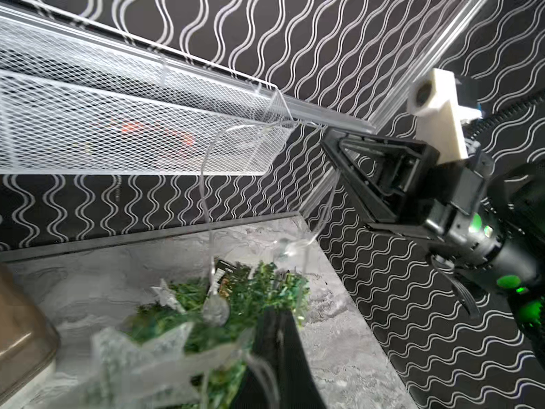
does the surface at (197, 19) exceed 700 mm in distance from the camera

Nope.

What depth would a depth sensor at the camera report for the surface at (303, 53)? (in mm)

444

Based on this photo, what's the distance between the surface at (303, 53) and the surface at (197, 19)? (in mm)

210

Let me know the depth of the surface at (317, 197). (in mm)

920

